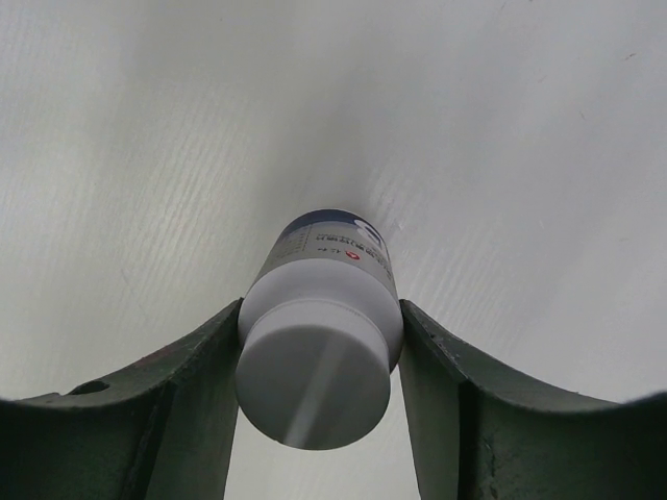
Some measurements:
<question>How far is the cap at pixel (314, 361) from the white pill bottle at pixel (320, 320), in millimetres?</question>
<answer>~10 millimetres</answer>
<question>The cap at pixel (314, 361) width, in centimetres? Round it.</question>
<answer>~4 centimetres</answer>
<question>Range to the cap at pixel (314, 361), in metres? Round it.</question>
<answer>~0.10 metres</answer>
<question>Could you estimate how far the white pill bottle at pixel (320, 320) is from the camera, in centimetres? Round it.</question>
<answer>~9 centimetres</answer>
